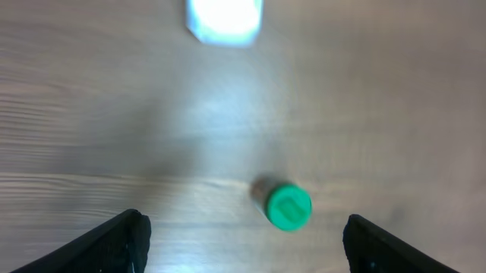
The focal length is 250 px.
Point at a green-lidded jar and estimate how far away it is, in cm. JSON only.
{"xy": [282, 201], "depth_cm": 34.9}
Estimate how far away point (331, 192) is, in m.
0.47
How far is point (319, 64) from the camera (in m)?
0.45
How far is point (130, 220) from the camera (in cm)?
8.6
